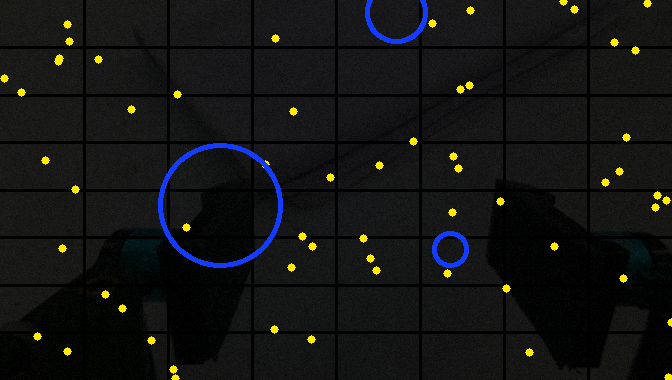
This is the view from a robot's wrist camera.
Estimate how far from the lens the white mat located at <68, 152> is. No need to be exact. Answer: Roughly 21 centimetres from the viewpoint.
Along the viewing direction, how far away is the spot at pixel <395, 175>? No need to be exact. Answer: The camera is 20 centimetres from the spot at pixel <395, 175>.
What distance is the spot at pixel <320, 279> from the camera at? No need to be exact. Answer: Roughly 16 centimetres from the viewpoint.
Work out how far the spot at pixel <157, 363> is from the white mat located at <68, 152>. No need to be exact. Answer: Roughly 14 centimetres.
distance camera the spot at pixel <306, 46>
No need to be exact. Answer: That's 26 centimetres.
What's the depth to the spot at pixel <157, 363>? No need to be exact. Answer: Close to 14 centimetres.
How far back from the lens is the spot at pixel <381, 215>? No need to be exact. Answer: Its depth is about 19 centimetres.
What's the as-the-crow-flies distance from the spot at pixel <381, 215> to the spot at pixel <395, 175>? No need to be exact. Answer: approx 3 centimetres
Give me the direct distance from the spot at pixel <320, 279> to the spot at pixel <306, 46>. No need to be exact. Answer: They're about 17 centimetres apart.
